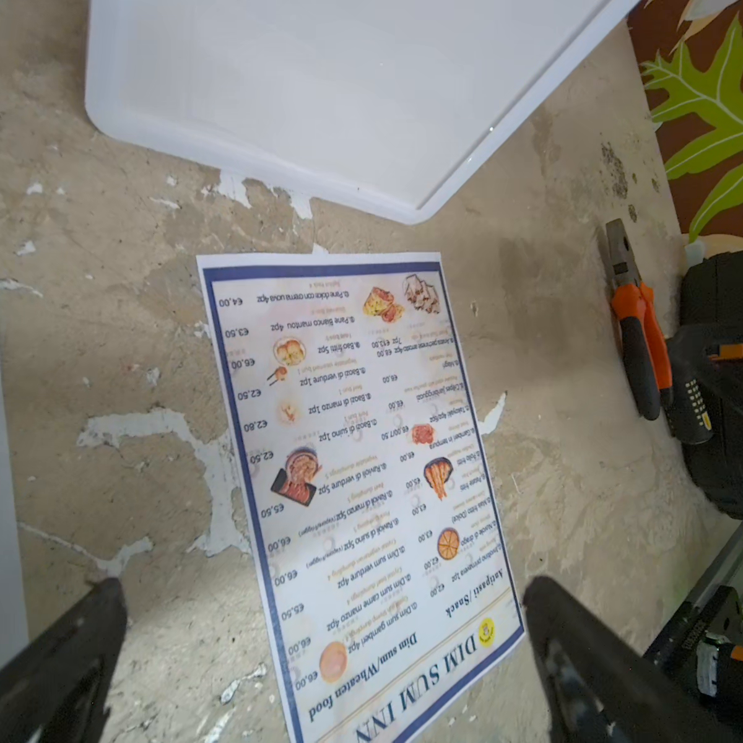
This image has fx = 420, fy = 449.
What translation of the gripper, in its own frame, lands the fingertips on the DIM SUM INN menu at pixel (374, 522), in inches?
0.8 inches to the right, 2.3 inches down, 3.1 inches forward
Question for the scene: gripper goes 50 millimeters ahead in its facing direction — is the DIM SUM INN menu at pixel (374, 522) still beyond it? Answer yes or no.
yes
